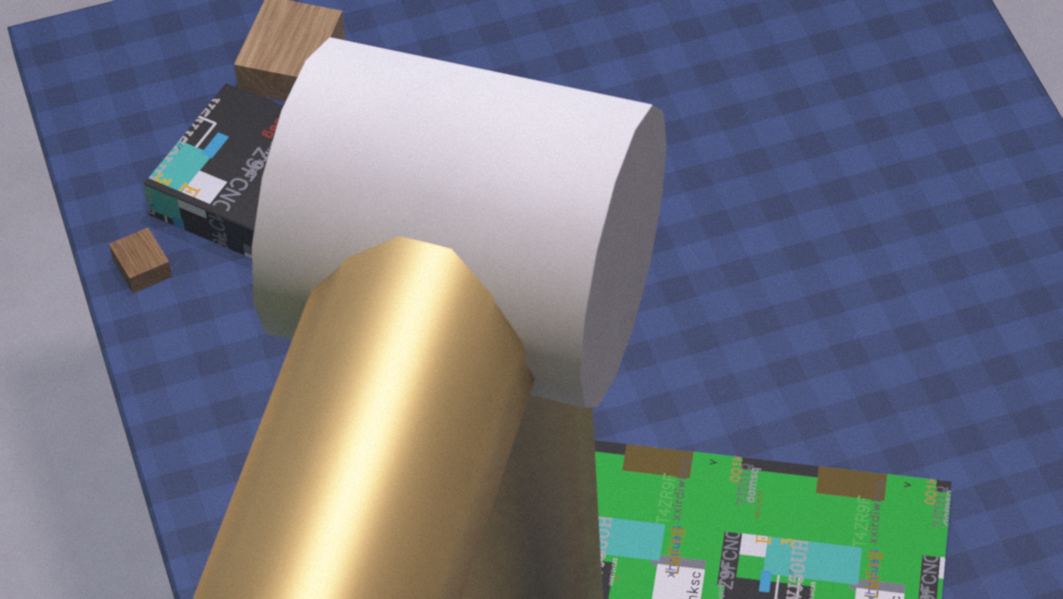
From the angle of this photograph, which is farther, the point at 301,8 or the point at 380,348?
the point at 301,8

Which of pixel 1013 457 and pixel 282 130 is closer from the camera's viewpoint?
pixel 282 130

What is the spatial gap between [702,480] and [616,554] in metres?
0.064

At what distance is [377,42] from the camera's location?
1736 mm

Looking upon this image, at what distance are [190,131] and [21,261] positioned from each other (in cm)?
85.8

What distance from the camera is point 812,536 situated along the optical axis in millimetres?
1493

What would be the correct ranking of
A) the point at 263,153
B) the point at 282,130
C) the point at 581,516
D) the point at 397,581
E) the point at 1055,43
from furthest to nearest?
the point at 1055,43 → the point at 263,153 → the point at 581,516 → the point at 282,130 → the point at 397,581

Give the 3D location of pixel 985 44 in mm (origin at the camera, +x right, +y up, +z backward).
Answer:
(270, 151, -1723)

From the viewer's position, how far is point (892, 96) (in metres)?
1.699

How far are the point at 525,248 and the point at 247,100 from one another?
82.0 centimetres

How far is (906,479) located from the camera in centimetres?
151.4

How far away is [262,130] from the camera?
165.7 centimetres

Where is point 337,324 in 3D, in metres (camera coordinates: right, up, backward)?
(-0.058, -0.008, -0.874)

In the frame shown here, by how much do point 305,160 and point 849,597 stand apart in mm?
653

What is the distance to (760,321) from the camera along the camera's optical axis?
5.243 feet

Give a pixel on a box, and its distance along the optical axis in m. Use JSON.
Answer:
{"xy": [217, 170], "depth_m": 1.639}

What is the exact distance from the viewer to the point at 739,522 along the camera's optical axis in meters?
1.500

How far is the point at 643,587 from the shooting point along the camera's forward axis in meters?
1.477
